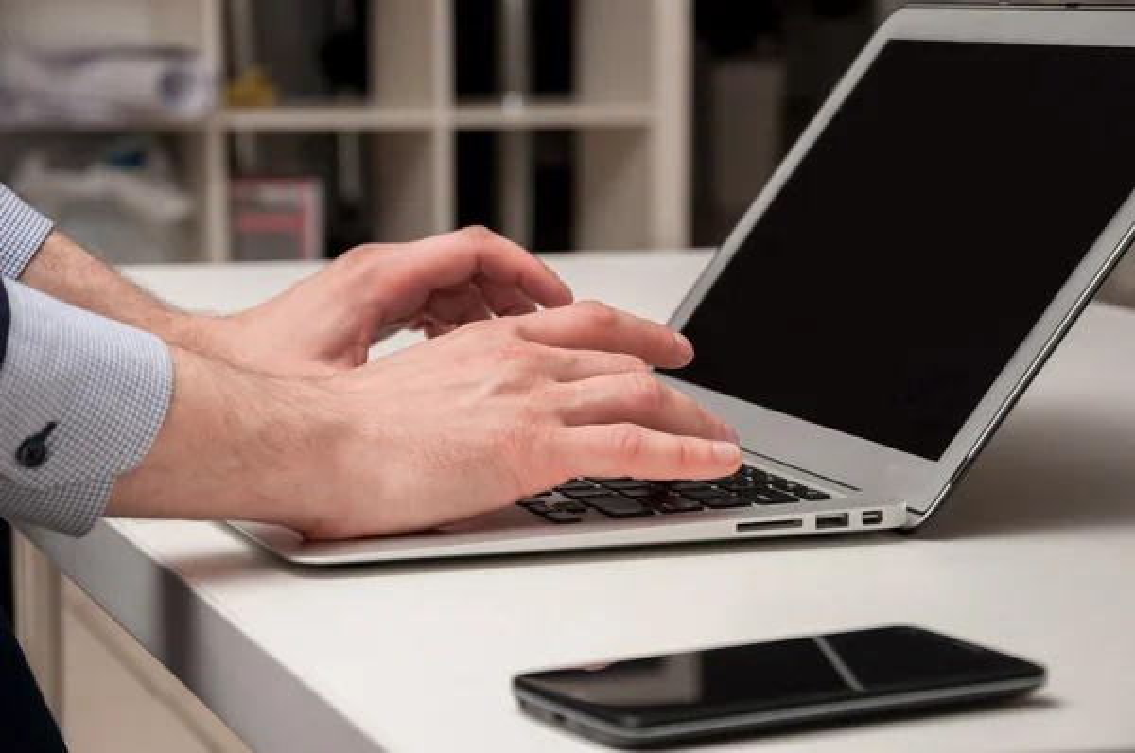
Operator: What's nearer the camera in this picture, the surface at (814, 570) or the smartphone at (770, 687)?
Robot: smartphone at (770, 687)
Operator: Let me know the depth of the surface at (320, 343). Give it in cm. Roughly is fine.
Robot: 107
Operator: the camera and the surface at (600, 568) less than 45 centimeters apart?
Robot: No
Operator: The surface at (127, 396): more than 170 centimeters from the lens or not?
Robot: No
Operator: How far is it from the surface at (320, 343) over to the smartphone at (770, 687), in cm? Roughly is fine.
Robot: 38
